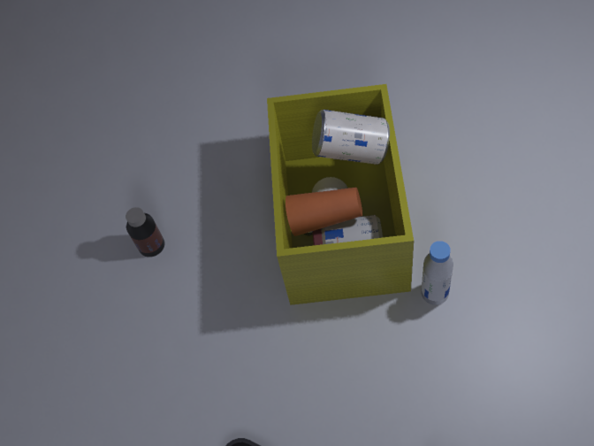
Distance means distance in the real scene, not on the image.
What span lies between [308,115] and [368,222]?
0.219m

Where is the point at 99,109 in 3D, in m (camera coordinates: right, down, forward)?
(-0.392, -0.226, 1.490)

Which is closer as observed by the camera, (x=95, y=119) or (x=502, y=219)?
(x=502, y=219)

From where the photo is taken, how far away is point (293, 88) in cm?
146.4

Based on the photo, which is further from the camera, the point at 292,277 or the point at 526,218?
the point at 526,218

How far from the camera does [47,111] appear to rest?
4.923 feet

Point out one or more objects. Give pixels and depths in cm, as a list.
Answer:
- bottle [144, 233]: 124.0 cm
- cup [322, 209]: 115.3 cm
- can [350, 137]: 114.6 cm

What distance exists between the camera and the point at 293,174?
4.447 feet

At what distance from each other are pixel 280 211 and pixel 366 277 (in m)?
0.173

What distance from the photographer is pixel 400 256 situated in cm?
110.7

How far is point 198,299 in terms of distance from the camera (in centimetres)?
125.0

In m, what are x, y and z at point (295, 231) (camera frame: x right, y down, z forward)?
(-0.002, 0.013, 1.170)

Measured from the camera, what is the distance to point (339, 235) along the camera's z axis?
1.180 metres

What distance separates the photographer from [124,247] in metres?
1.318

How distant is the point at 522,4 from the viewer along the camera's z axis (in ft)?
4.974

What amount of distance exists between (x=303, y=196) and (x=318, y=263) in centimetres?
12.2

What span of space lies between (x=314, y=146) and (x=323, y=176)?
0.171 meters

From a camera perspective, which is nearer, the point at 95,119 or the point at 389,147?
the point at 389,147
